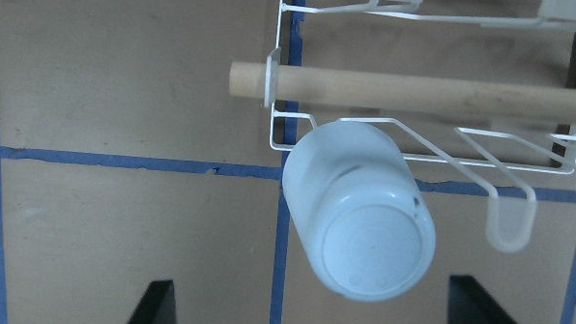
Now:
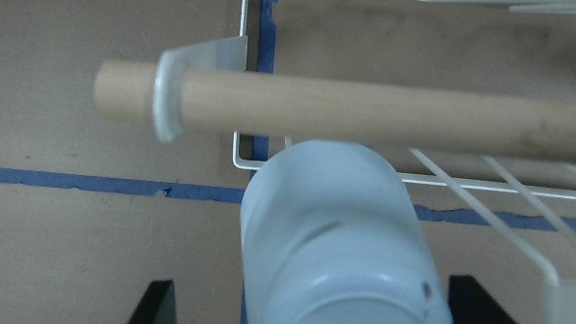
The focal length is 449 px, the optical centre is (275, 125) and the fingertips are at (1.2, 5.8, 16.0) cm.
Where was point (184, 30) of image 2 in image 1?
[230, 42]
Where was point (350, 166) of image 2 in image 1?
[364, 136]
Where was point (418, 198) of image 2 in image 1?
[416, 173]
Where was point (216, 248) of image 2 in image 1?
[254, 215]
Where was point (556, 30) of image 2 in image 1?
[517, 41]
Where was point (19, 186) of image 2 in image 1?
[98, 167]
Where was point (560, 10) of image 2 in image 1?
[520, 26]
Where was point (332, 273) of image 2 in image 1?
[357, 192]
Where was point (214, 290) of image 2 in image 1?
[252, 250]
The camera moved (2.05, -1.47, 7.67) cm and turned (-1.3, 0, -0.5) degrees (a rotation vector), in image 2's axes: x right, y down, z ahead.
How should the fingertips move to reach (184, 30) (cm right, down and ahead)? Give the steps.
Match in image 1: (230, 42)
Lens distortion: small
With the camera's turn undone = (230, 42) rotated by (1.3, 0, 0.5) degrees = (231, 31)
Parallax in x = 231 − 184 = 47 px
Pixels from centre = 231 − 275 = -44 px
Depth = (focal length × move right − pixels from centre × move ahead) ÷ parallax = (449 × 2.05 − (-44) × 7.67) ÷ 47 = (920.45 − (-337.48)) ÷ 47 = 1257.93 ÷ 47 = 26.8 cm
Right of the camera = (x − centre x) × depth ÷ focal length = (184 − 275) × 26.8 ÷ 449 = -5.4 cm
Down from the camera = (y − centre y) × depth ÷ focal length = (30 − 125) × 26.8 ÷ 449 = -5.7 cm
Offset = (right, down, depth) − fingertips = (-5.4, -5.7, 26.8) − (1.2, 5.8, 16.0) = (-6.6, -11.5, 10.8) cm
Between the fingers? no
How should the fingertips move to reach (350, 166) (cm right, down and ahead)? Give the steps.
Match in image 1: (364, 136)
Lens distortion: small
With the camera's turn undone = (364, 136) rotated by (1.3, 0, 0.5) degrees = (364, 127)
Parallax in y = 127 − 166 = -39 px
Pixels from centre = 127 − 125 = 2 px
Depth = (focal length × move down − pixels from centre × move ahead) ÷ parallax = (449 × (-1.47) − 2 × 7.67) ÷ (-39) = (-660.03 − 15.34) ÷ (-39) = -675.37 ÷ (-39) = 17.3 cm
Right of the camera = (x − centre x) × depth ÷ focal length = (350 − 275) × 17.3 ÷ 449 = 2.9 cm
Down from the camera = (y − centre y) × depth ÷ focal length = (166 − 125) × 17.3 ÷ 449 = 1.6 cm
Offset = (right, down, depth) − fingertips = (2.9, 1.6, 17.3) − (1.2, 5.8, 16.0) = (1.7, -4.2, 1.3) cm
Between the fingers? no
